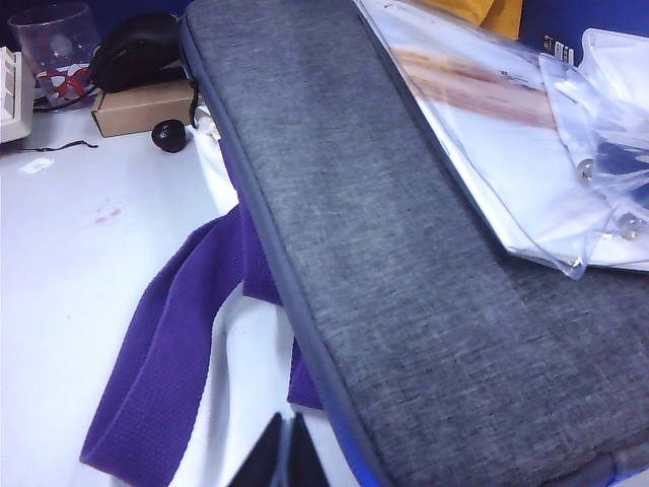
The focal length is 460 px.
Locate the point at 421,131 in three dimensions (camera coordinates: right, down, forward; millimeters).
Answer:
(48, -58, 243)

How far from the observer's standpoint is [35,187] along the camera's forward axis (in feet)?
1.299

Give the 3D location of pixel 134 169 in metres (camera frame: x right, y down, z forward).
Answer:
(-0.172, -0.063, 0.407)

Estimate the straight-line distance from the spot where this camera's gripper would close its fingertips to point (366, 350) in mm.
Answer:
58

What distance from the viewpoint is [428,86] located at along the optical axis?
0.250 metres

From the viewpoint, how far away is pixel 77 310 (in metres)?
0.282

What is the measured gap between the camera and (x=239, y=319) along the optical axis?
0.871ft

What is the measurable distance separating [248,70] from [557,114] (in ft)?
0.618

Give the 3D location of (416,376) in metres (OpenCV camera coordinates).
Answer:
(0.026, 0.041, 0.142)

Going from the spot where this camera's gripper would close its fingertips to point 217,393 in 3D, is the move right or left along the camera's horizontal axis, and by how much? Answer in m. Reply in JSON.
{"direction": "left", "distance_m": 0.047}

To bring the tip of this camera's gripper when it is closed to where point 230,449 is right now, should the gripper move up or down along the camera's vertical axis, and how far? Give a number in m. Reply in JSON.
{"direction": "down", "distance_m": 0.057}

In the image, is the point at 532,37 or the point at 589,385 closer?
the point at 589,385

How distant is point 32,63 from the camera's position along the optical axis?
0.488 m

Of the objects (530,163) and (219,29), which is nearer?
(530,163)

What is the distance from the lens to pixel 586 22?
386 mm

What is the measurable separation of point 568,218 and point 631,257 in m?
0.029

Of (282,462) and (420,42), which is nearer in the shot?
(282,462)

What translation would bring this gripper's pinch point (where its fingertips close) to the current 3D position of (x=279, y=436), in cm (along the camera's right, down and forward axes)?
(-0.1, -0.1, -1.0)

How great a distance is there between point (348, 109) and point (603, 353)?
0.583 ft

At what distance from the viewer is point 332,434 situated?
0.211m

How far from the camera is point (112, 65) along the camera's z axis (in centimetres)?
45.0

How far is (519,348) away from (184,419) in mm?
136

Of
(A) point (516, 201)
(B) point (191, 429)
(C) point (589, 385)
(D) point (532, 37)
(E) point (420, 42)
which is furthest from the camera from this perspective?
(D) point (532, 37)

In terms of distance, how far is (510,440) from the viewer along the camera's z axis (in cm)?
12.7

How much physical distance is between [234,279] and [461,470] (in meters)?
0.169

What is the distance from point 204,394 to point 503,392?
15.2 centimetres

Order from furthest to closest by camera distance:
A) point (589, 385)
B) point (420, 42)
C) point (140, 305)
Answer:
point (420, 42), point (140, 305), point (589, 385)
